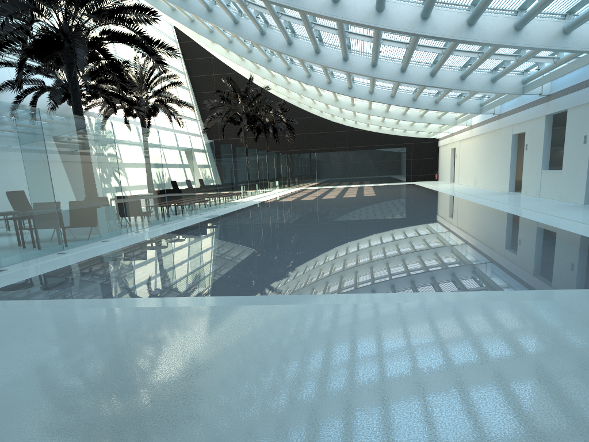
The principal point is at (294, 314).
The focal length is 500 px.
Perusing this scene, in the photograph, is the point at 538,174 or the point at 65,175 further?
the point at 538,174

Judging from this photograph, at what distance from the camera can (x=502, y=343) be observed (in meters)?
3.61

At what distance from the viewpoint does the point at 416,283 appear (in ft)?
19.0

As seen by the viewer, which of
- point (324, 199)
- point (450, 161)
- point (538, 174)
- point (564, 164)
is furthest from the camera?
point (450, 161)

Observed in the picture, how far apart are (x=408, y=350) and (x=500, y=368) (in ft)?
2.11

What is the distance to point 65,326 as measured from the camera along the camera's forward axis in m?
4.66

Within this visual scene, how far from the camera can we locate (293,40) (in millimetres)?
16473

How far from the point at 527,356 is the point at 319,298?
236cm

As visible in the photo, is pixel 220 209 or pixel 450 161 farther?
pixel 450 161

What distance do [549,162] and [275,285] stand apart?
1620 centimetres

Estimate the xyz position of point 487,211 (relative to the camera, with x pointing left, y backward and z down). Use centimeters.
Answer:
(-527, -1371, -281)

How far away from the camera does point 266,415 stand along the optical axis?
272 cm

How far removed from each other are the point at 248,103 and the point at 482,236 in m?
25.1

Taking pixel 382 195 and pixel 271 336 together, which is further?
pixel 382 195

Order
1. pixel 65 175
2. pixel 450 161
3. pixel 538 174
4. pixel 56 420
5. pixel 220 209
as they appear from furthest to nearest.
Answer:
1. pixel 450 161
2. pixel 220 209
3. pixel 538 174
4. pixel 65 175
5. pixel 56 420

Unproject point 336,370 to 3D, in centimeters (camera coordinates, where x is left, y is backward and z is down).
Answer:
(-27, -329, 37)

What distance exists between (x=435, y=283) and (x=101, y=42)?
11017 mm

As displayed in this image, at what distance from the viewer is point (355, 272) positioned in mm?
6585

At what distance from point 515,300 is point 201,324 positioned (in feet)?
9.69

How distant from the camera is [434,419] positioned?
102 inches

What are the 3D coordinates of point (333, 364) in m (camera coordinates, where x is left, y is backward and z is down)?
(-0.26, -3.40, 0.34)

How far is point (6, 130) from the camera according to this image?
8.42 meters

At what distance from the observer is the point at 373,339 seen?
3.85 meters
